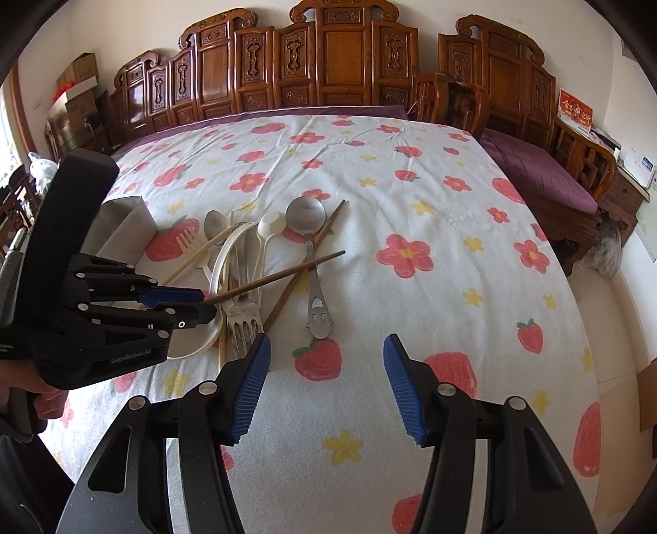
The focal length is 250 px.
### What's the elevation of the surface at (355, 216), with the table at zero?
0.0 inches.

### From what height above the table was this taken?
6.8 inches.

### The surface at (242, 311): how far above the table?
0.6 inches.

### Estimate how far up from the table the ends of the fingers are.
1.9 inches.

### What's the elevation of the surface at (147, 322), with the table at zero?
2.6 inches.

